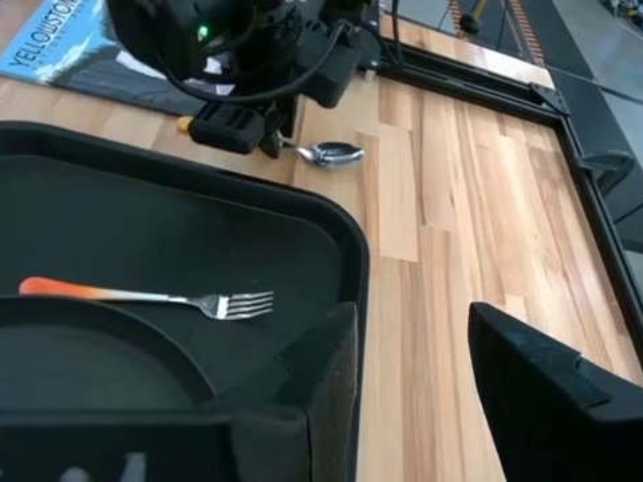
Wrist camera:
How far should the end effector advance along its axis to be level with the tray near <83, 209>? Report lengths in m.

Roughly 0.252 meters

How far left or right should I steer the arm to line up with the tray near <83, 209>? Report lengths in m.

Left 0.257 meters

How far ahead of the fingertips is the fork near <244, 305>, measured along the gripper's pointing direction? Report lengths in m.

Roughly 0.222 meters

What direction, left or right, puts the gripper in line with the fork?

Left

